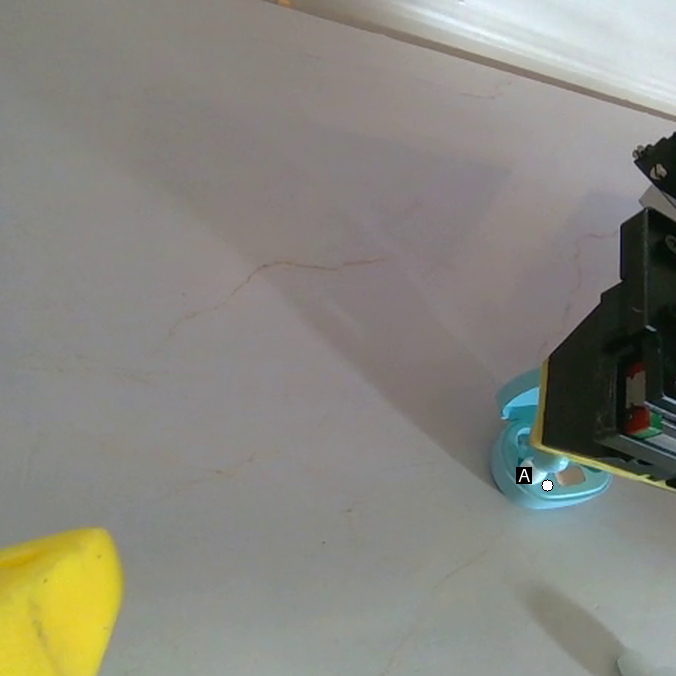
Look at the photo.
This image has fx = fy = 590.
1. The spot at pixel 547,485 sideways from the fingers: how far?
It comes to 5.8 cm to the right.
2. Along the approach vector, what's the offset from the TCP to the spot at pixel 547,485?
13.0 cm.
